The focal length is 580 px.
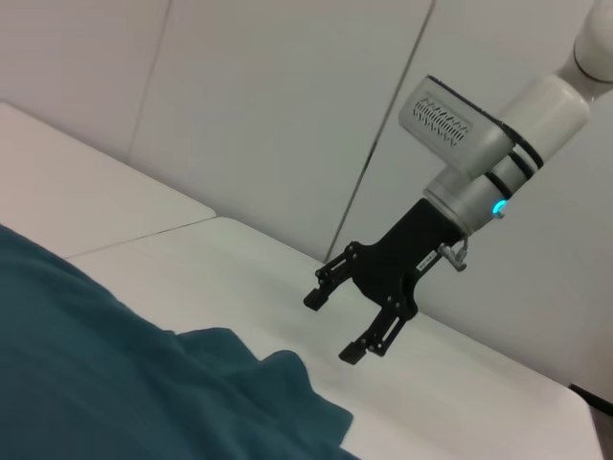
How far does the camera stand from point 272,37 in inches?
34.48

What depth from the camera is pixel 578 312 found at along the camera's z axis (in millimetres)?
804

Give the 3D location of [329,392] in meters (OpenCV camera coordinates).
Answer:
(0.029, 0.153, 0.564)

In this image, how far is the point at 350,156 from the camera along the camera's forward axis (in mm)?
872

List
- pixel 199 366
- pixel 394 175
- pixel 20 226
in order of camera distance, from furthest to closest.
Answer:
pixel 394 175
pixel 20 226
pixel 199 366

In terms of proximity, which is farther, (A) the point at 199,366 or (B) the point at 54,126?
(B) the point at 54,126

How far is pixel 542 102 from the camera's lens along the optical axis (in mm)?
501

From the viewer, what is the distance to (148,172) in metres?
1.000

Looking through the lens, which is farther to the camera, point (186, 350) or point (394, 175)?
point (394, 175)

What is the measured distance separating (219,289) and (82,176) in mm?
325

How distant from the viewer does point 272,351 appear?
1.954 ft

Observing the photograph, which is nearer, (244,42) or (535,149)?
(535,149)

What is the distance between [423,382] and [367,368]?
0.072 meters

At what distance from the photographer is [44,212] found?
700mm

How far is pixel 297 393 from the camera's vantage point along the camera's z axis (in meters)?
0.517

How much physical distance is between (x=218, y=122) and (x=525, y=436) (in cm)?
62.2

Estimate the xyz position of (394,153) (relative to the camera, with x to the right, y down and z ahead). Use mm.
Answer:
(137, -116, 850)

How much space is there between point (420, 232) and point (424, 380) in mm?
217

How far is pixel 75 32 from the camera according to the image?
39.09 inches

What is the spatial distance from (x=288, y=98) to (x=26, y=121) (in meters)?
0.471

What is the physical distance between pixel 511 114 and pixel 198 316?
0.358 meters

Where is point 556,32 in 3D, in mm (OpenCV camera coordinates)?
(327, -257, 751)

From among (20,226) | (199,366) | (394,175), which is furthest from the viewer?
(394,175)
